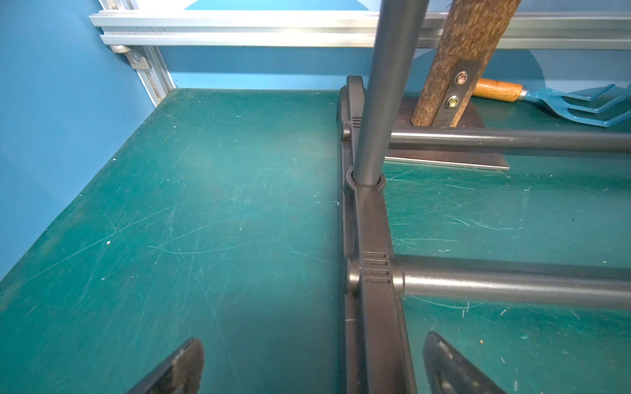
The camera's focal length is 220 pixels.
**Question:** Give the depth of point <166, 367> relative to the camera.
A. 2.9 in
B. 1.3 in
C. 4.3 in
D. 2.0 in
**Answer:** A

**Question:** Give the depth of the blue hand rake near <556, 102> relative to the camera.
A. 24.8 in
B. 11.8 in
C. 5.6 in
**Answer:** B

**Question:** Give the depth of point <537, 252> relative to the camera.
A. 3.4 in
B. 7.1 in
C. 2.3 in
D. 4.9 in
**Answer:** B

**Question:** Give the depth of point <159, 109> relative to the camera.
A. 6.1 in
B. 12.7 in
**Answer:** B

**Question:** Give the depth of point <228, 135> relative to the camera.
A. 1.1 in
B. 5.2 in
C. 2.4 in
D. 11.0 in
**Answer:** D

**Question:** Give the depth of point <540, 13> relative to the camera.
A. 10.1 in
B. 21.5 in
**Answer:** A

